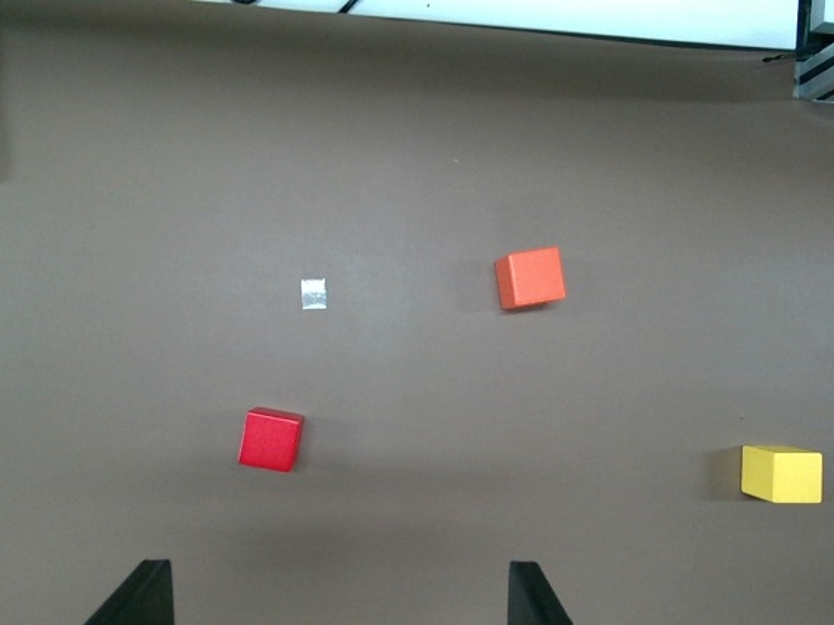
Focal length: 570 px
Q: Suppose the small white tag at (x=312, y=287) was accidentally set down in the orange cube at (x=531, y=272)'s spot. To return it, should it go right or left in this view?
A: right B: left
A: B
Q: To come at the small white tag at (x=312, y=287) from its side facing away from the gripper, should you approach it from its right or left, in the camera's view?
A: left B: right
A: A
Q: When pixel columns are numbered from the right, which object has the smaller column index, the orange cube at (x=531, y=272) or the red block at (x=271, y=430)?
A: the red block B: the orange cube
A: B
